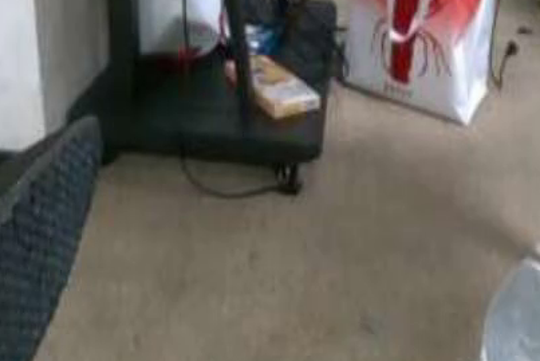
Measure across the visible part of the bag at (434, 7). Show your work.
True span ~ 28.7 cm
Endpoints: (352, 0), (492, 13)
Apparent span = sqrt((492 - 352)**2 + (13 - 0)**2) = 141 px
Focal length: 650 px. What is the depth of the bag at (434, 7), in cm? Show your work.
Depth = focal length * true span / apparent span = 650 * 28.7 / 141 = 132.3 cm
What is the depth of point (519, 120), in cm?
138.6
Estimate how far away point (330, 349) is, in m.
0.804
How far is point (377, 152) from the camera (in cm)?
121.7
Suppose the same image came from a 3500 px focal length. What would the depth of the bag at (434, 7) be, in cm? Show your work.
Depth = focal length * true span / apparent span = 3500 * 28.7 / 141 = 712.4 cm
